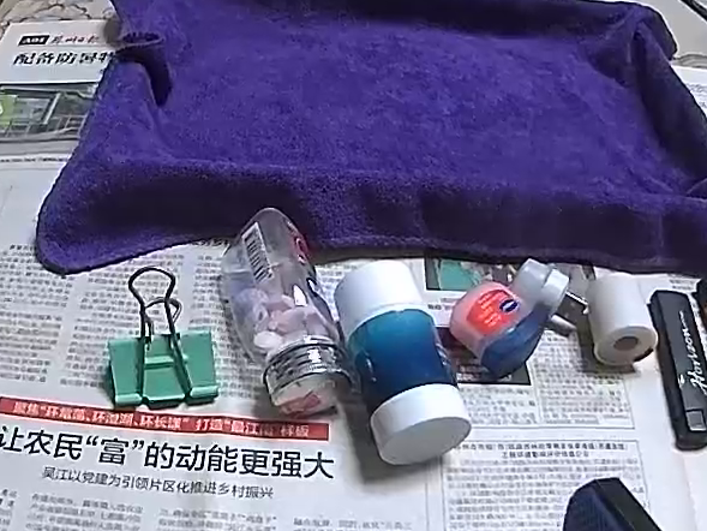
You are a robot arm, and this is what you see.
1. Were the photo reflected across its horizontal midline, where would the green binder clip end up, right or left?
left
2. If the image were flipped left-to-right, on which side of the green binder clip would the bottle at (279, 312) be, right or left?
left
